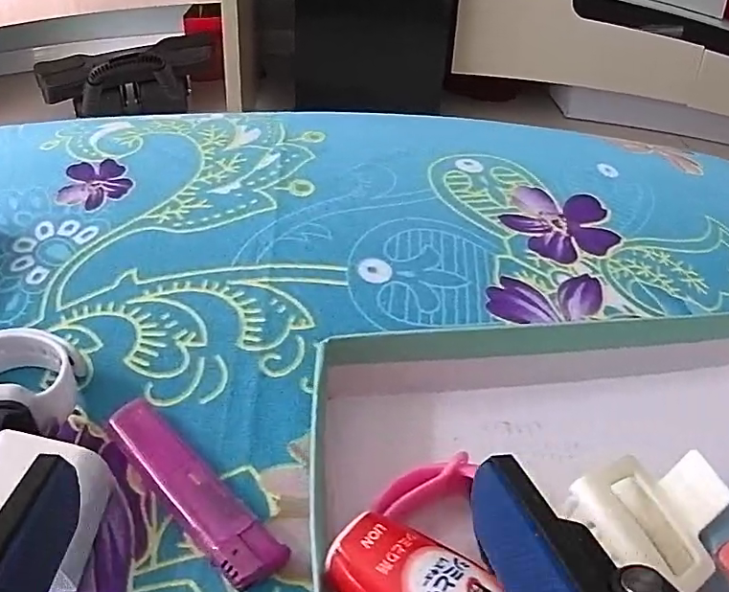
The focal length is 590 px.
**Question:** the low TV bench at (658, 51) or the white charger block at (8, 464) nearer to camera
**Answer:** The white charger block

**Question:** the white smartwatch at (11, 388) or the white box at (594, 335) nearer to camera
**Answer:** The white smartwatch

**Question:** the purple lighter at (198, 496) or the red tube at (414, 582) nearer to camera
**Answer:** The red tube

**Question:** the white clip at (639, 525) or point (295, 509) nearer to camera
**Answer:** The white clip at (639, 525)

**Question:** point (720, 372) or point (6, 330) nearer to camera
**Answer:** Point (6, 330)

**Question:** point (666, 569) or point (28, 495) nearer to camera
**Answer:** Point (28, 495)

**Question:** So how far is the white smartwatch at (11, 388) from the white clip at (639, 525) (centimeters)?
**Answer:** 20.5 centimetres

